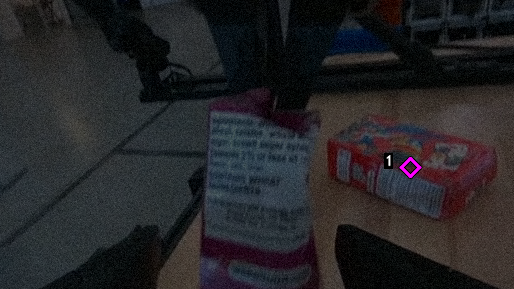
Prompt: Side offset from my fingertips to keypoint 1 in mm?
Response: Right by 159 millimetres

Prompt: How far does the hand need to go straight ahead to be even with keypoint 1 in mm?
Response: About 192 millimetres

